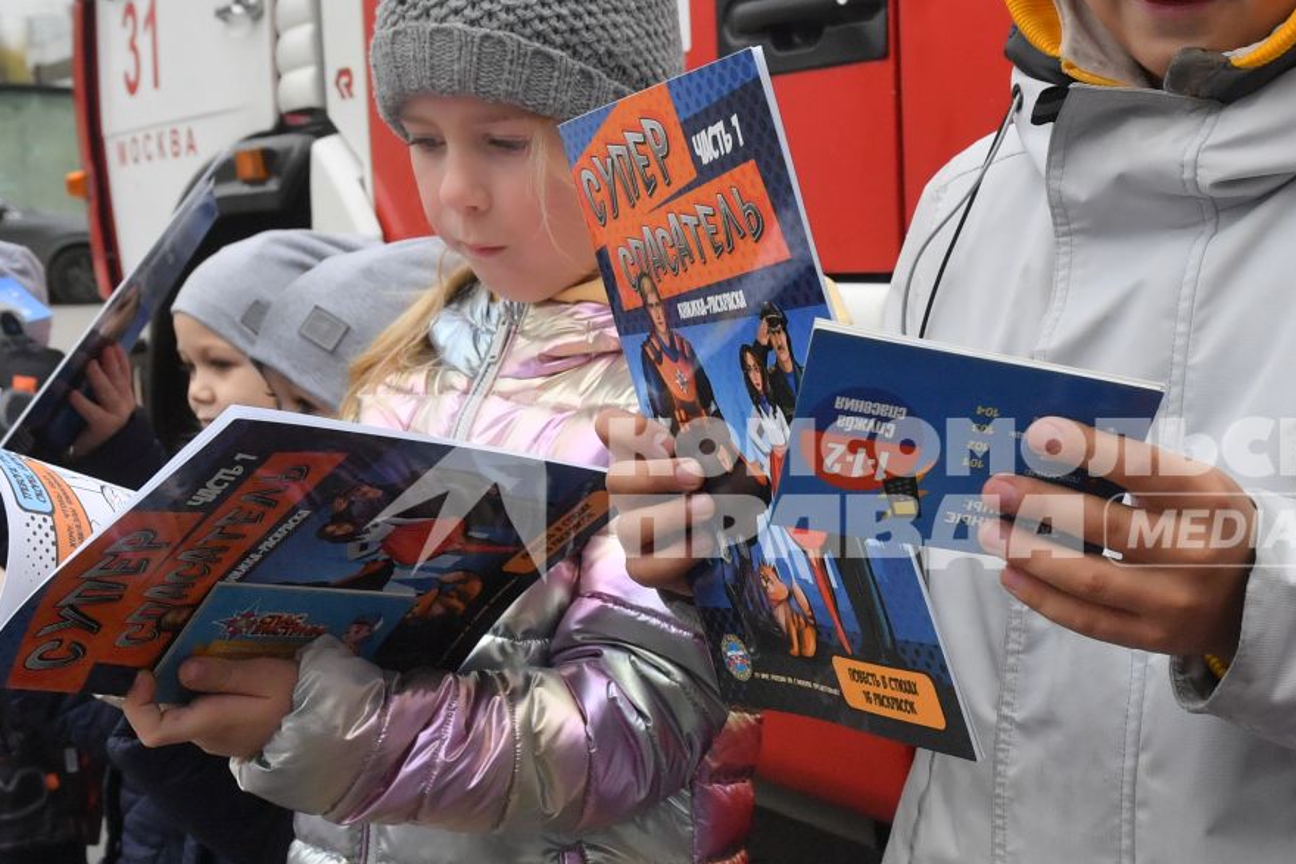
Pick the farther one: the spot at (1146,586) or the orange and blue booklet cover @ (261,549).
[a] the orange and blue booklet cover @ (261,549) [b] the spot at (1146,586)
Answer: [a] the orange and blue booklet cover @ (261,549)
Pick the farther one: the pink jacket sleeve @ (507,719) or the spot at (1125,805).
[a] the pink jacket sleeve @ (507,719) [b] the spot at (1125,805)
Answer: [a] the pink jacket sleeve @ (507,719)
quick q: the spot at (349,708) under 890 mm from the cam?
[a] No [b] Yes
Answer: [a] No
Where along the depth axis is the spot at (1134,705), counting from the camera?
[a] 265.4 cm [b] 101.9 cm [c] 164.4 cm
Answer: [b] 101.9 cm
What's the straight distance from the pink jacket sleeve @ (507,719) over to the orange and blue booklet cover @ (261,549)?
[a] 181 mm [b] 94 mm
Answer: [a] 181 mm
